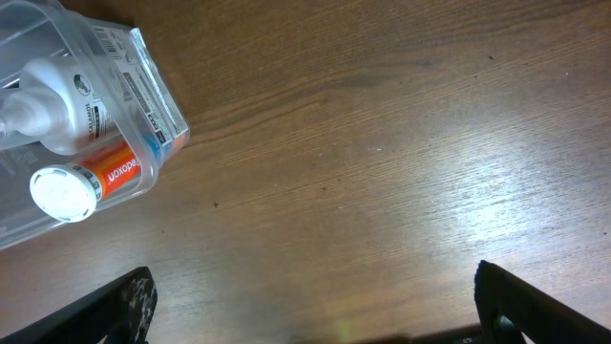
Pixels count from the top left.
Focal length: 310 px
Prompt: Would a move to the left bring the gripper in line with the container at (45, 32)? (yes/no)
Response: Yes

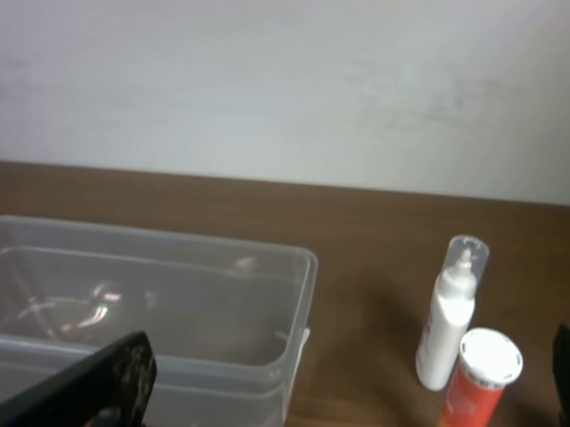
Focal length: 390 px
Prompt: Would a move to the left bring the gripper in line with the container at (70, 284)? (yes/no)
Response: Yes

